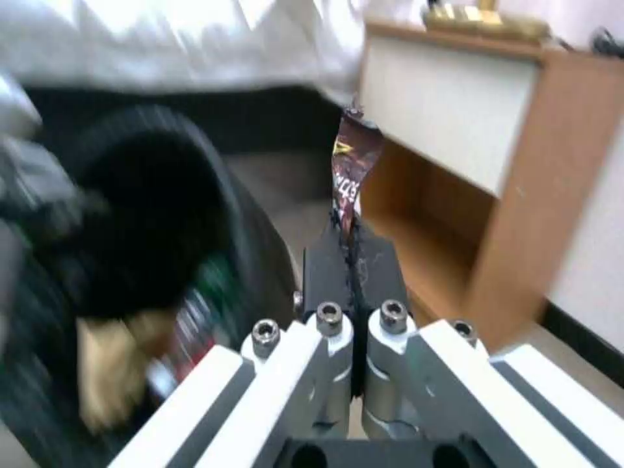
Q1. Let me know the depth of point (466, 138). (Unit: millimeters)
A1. 524 millimeters

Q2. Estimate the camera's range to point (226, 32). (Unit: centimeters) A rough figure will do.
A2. 59 centimeters

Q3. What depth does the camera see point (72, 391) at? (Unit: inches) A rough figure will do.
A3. 14 inches

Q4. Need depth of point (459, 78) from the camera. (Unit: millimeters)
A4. 516 millimeters

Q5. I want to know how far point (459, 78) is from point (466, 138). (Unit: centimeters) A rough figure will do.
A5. 7 centimeters

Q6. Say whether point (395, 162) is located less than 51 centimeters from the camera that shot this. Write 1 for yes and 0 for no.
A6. 0

